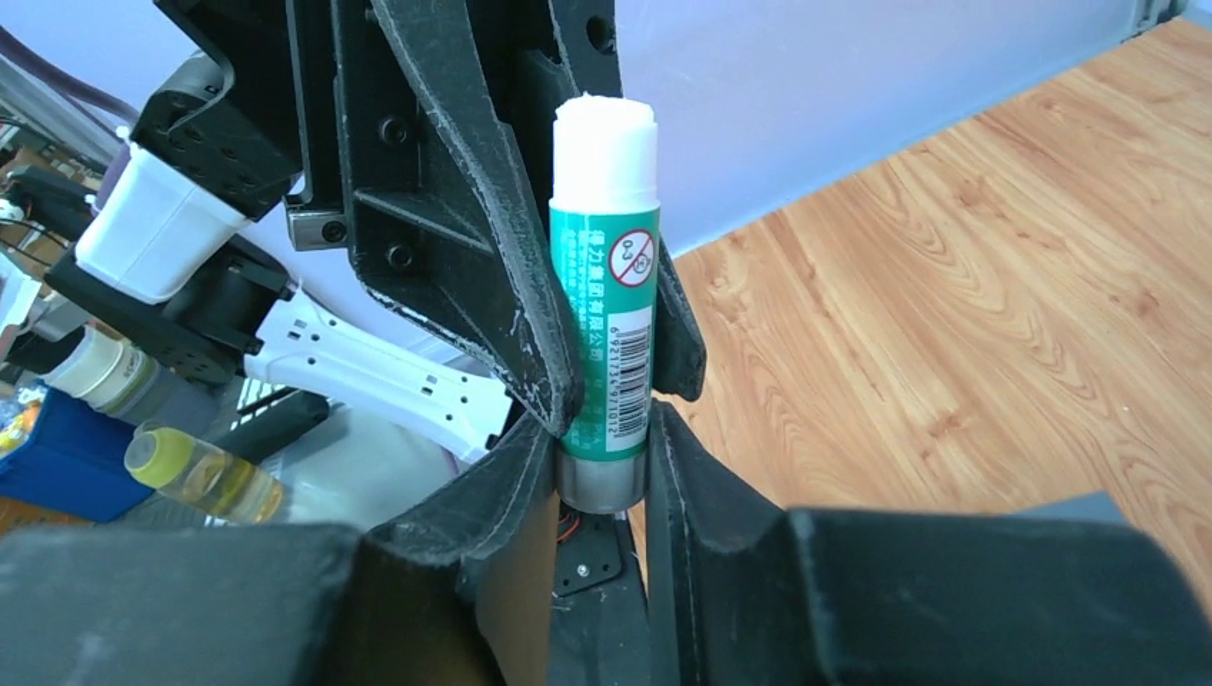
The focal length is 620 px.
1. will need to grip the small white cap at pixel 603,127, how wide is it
1.7 cm.
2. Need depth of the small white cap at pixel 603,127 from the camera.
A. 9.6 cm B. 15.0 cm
A.
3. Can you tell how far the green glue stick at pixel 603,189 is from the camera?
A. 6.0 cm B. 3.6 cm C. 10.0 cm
C.
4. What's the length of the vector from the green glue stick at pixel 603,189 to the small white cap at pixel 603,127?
0.9 cm.
